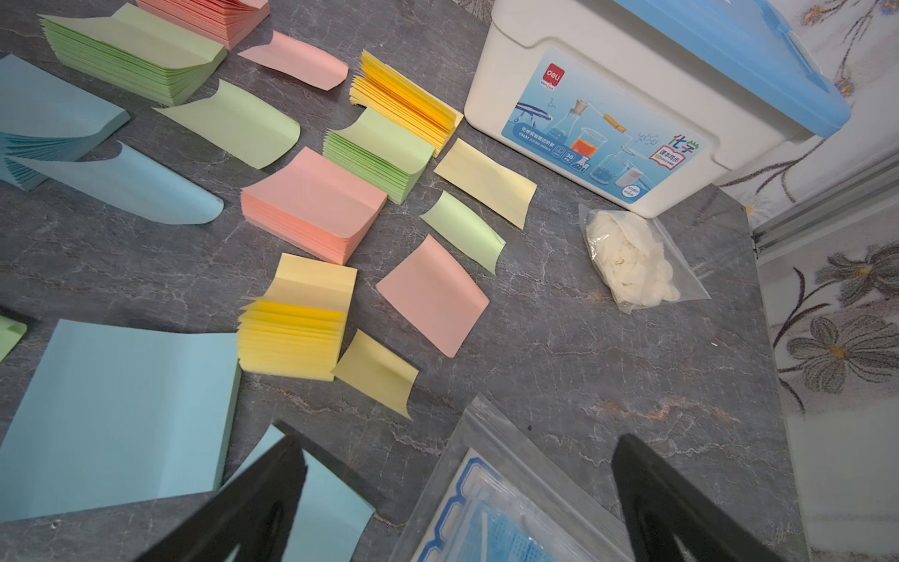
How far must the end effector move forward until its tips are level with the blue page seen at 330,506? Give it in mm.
45 mm.
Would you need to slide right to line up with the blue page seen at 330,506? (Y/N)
N.
